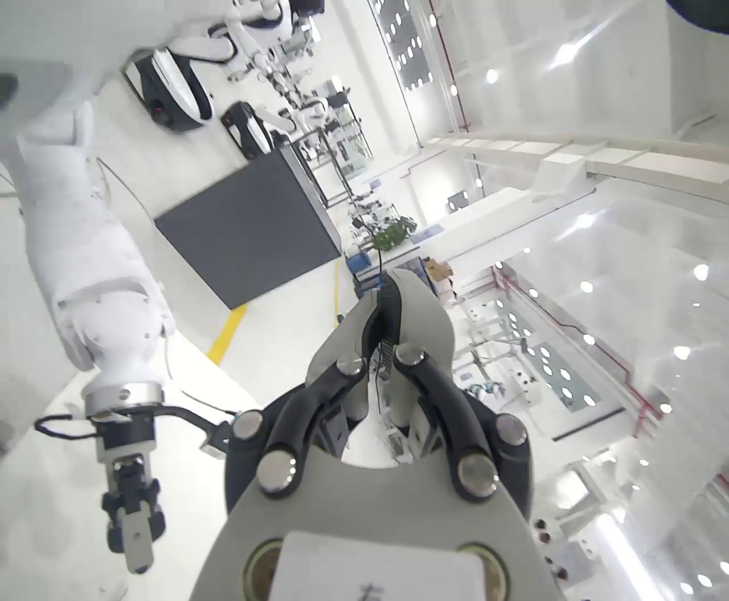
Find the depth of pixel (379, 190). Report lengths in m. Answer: 6.886
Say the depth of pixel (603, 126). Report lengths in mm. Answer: 3315
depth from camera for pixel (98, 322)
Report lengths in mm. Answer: 269
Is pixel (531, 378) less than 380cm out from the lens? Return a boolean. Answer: False
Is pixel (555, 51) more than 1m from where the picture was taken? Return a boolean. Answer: True
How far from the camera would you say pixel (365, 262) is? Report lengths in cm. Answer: 607.2
